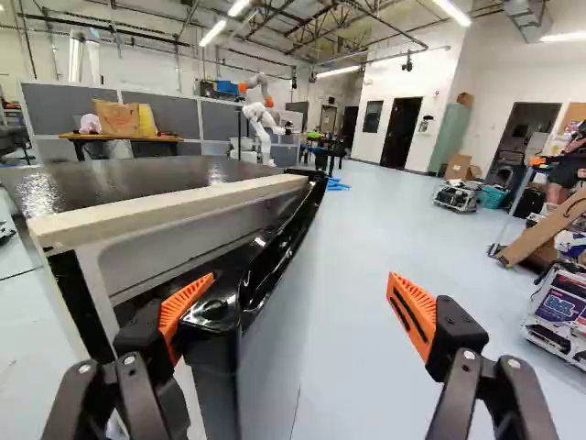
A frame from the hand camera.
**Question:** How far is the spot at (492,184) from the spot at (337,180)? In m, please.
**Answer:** 2.81 m

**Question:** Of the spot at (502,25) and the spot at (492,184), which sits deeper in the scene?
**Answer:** the spot at (502,25)

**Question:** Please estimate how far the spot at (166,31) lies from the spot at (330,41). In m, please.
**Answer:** 4.60 m

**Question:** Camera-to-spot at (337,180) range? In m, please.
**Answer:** 4.19 m

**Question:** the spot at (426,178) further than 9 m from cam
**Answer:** no

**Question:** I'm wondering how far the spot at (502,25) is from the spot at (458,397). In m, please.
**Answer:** 7.79 m

